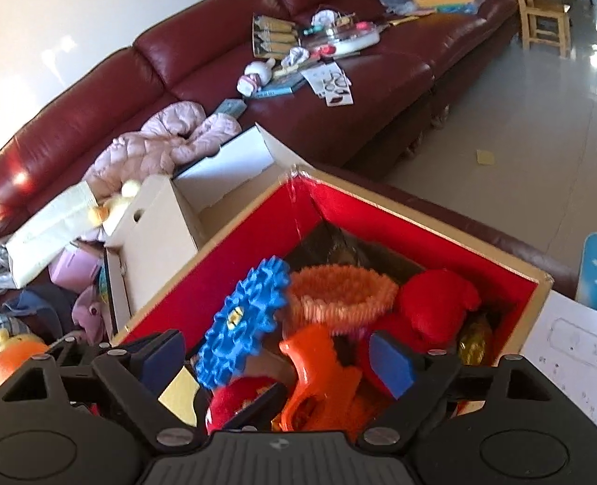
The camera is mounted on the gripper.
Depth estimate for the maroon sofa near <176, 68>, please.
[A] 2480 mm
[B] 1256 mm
B
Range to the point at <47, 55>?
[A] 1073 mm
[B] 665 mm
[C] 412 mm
A
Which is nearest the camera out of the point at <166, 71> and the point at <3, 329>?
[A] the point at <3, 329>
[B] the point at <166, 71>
A
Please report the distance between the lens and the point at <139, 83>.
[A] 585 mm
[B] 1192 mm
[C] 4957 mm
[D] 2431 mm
B
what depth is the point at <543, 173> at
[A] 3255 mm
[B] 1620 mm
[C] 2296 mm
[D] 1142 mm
D
